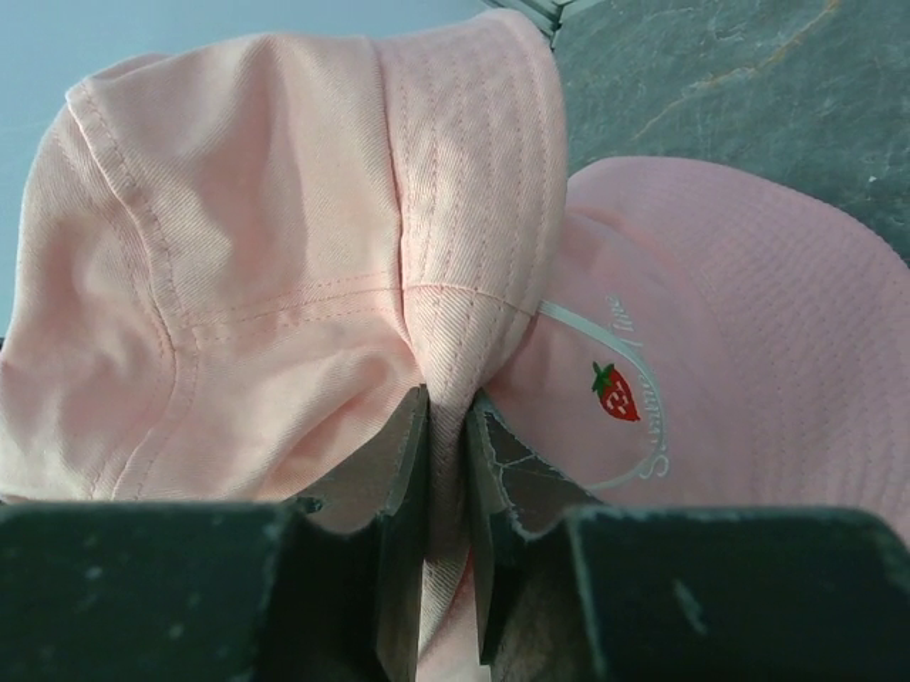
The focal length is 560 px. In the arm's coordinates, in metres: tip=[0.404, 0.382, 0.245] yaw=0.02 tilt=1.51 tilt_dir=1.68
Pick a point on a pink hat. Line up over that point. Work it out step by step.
Pink hat: at (286, 230)
Where the gripper would land: (871, 522)
Error right in the picture ≈ -0.006 m
Error up in the picture ≈ 0.044 m
Picture right, in the arm's axes = (cos(yaw), sin(yaw)) = (cos(0.02), sin(0.02)) = (1.000, 0.020)
Picture up, in the arm's axes = (-sin(yaw), cos(yaw)) = (-0.020, 1.000)
Move = error right × picture right + error up × picture up = -0.006 × (1.000, 0.020) + 0.044 × (-0.020, 1.000) = (-0.007, 0.044) m
New position = tip + move = (0.404, 0.382) + (-0.007, 0.044) = (0.397, 0.426) m
Distance to move = √((-0.007)² + 0.044²) = 0.045 m
Lined up to begin with (within 0.02 m)? 0.045 ≥ 0.02, so no
